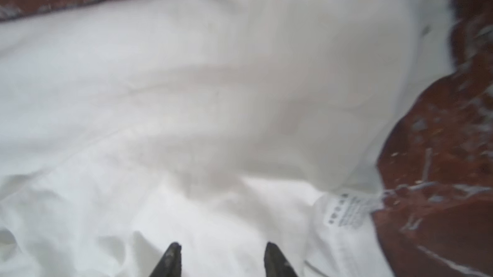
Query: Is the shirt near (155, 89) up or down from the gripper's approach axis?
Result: up
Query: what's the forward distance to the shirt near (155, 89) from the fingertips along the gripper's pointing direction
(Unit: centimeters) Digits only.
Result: 6.2
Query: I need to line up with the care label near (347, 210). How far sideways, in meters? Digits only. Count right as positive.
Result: +0.085
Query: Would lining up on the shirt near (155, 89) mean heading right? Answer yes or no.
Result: No.
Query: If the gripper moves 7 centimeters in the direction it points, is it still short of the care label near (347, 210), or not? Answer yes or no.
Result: No.
